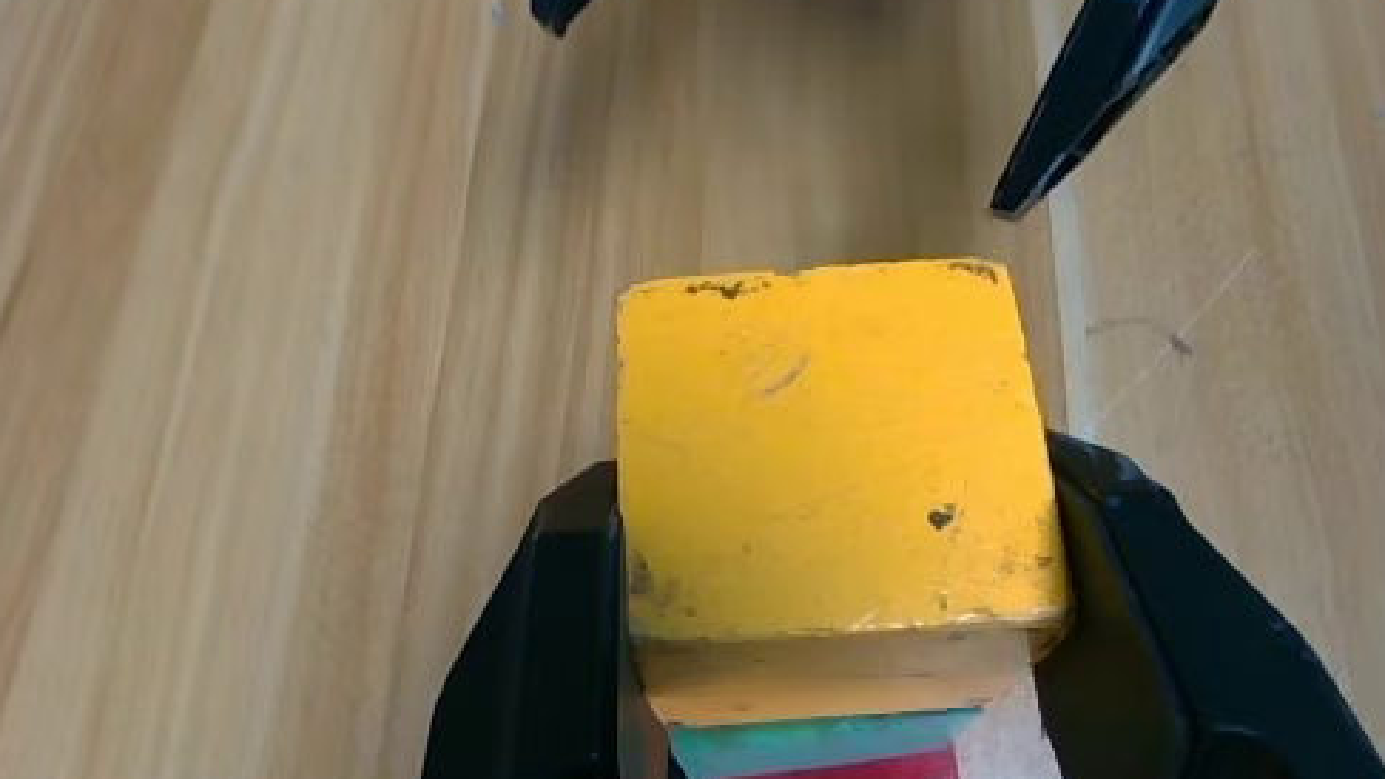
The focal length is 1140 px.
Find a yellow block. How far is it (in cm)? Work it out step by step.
Location: (834, 470)
Endpoints: (622, 508), (1046, 469)
Span in pixels = √((1046 - 622)² + (508 - 469)²) = 426 px
True span ≈ 4.1 cm
Depth = focal length × true span / span in pixels = 1140 × 4.1 / 426 = 11.0 cm
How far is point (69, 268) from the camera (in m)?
0.272
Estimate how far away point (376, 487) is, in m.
0.247
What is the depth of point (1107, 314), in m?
0.251
